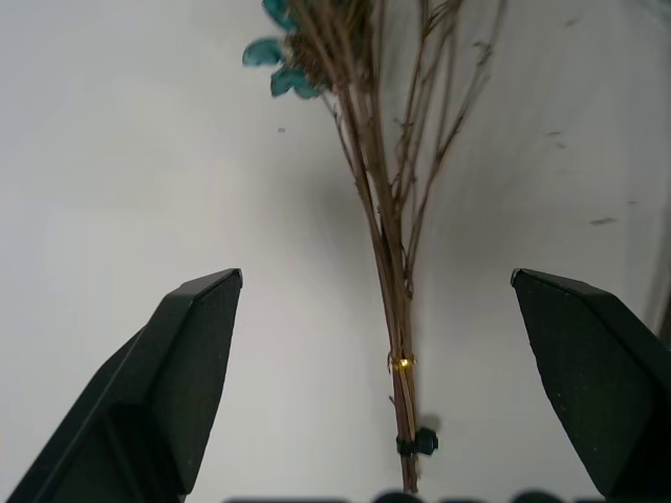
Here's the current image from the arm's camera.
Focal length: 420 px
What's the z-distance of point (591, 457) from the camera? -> 7.4 cm.
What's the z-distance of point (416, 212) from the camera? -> 14.3 cm.
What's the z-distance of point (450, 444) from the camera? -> 14.8 cm.
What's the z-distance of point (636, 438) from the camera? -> 6.3 cm.
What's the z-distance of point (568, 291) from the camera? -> 8.2 cm.
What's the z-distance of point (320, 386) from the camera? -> 15.0 cm.
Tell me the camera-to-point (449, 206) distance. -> 14.1 cm.
